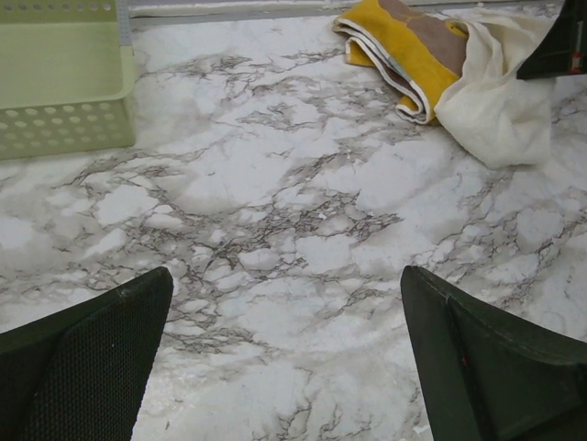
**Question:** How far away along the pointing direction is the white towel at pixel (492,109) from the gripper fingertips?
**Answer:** roughly 322 mm

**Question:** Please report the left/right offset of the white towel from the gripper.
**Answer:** 231 mm right

